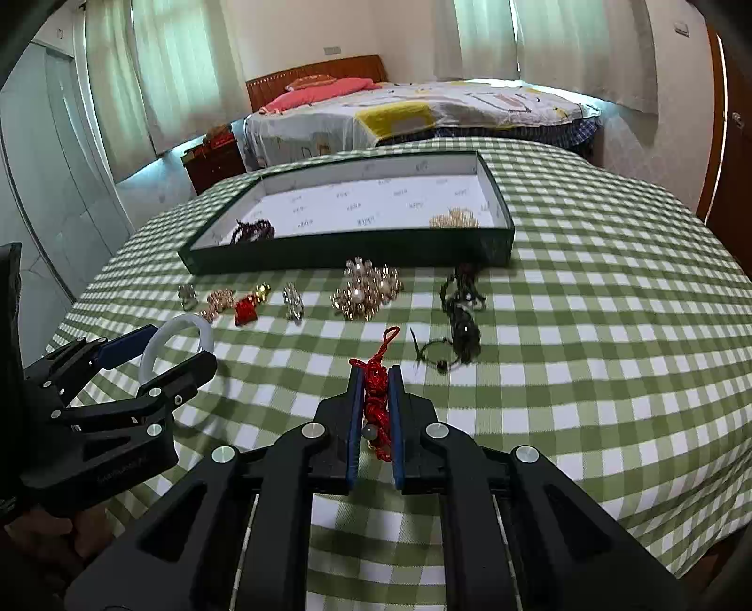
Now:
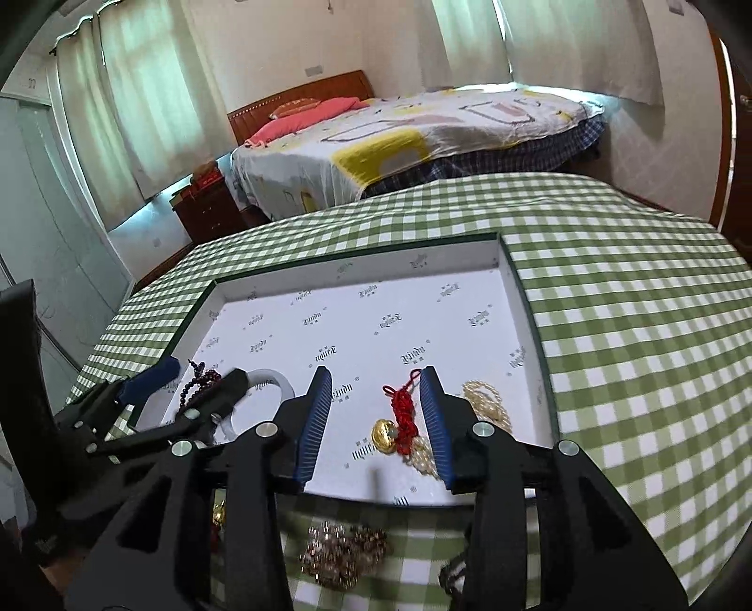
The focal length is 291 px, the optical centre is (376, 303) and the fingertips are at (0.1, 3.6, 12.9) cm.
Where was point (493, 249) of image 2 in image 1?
[471, 162]
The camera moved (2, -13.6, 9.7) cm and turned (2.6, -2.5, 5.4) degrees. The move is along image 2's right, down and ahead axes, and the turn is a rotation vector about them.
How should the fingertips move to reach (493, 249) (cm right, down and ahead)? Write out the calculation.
Match in image 1: (471, 162)
Lens distortion: too large to triangulate
Depth by eye ≈ 24.7 cm
Right of the camera ≈ 10.7 cm
Down from the camera ≈ -4.9 cm
Offset = (right, down, depth) - fingertips = (10.7, -4.9, 24.7) - (0.1, 3.6, 12.9) = (10.6, -8.5, 11.8) cm
Between the fingers? no
